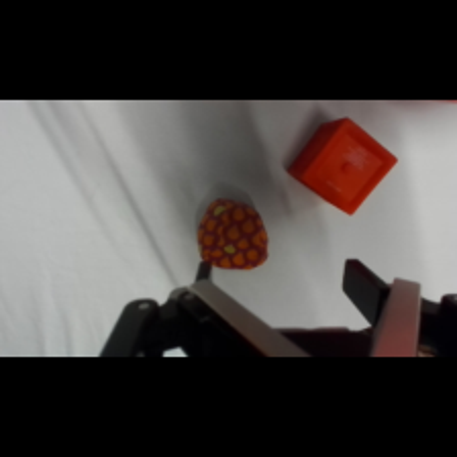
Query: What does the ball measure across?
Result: 6.0 centimeters.
